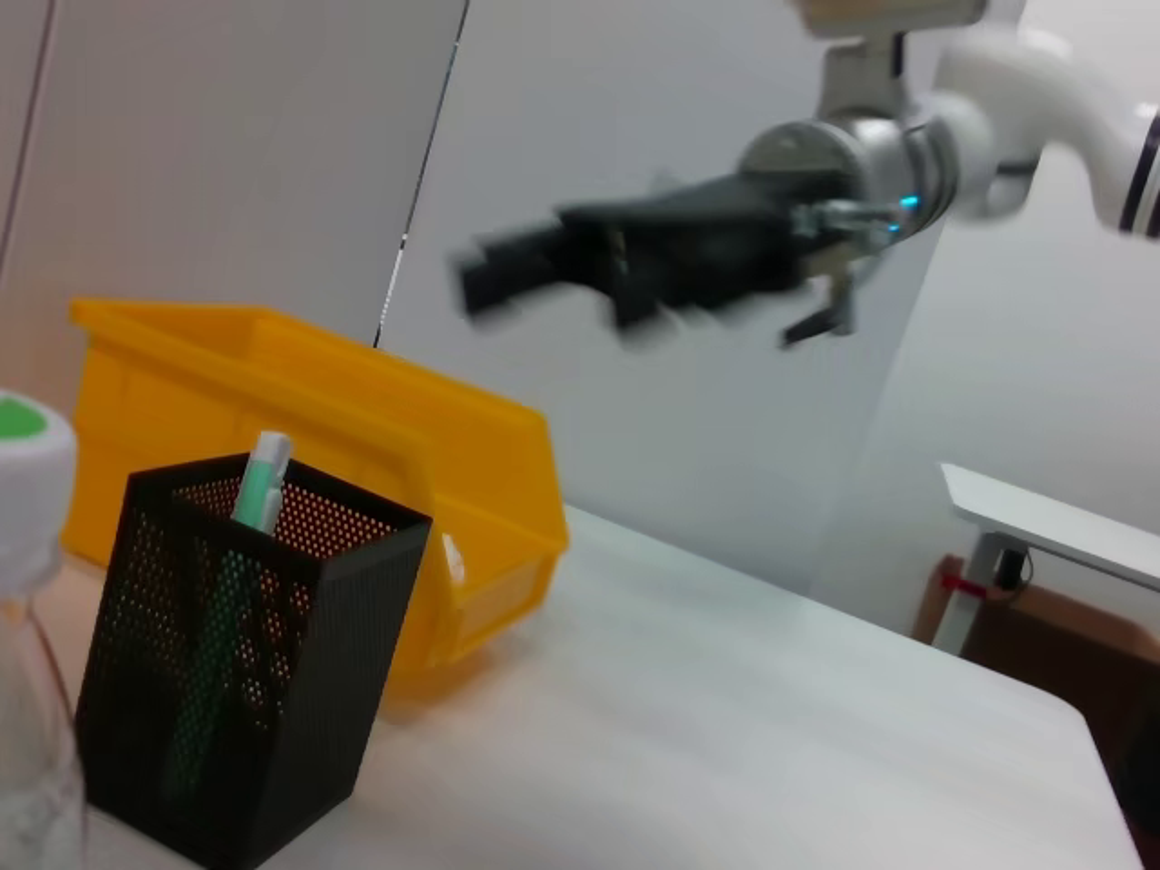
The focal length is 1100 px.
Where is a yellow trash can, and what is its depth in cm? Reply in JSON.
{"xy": [183, 385], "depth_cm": 48.7}
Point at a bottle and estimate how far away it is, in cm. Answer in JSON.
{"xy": [42, 789], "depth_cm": 15.0}
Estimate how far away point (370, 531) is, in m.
0.393
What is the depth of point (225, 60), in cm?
62.6
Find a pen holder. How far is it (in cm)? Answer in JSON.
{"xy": [243, 642], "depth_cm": 33.0}
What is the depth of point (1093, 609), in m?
2.691
